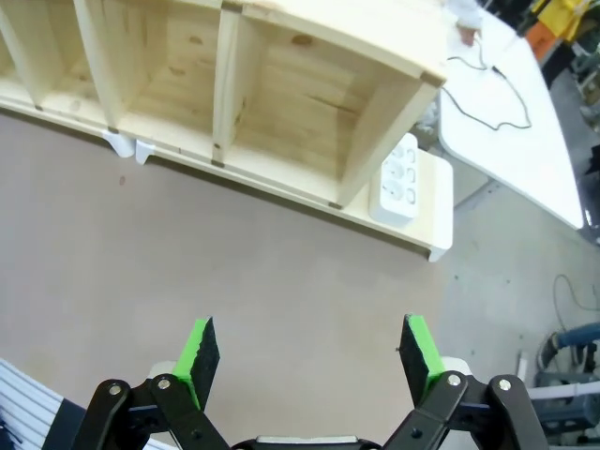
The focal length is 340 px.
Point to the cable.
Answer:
(496, 71)

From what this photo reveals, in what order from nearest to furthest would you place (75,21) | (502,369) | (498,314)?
(75,21)
(502,369)
(498,314)

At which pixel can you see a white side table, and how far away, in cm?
(525, 159), 83.1 cm

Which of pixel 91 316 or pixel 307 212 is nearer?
pixel 91 316

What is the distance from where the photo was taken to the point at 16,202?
17.32 inches

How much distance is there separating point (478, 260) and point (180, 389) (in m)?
1.96

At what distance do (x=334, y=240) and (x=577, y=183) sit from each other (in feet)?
10.55

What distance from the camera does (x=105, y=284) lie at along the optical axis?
442 mm

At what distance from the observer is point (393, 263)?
1.874 ft

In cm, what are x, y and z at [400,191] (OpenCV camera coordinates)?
(15.9, -6.4, 52.1)

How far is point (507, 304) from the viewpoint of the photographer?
1.68 m

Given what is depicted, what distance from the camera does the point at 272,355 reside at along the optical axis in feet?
1.53

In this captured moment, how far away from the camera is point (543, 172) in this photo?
0.84 meters

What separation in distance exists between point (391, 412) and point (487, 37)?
1.44 metres

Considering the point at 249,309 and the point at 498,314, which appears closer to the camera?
the point at 249,309

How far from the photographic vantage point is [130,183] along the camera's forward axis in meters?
0.51

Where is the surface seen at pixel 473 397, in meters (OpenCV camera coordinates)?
(0.053, 0.050, 0.085)

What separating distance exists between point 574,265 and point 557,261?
0.26 metres

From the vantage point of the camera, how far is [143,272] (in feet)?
1.52
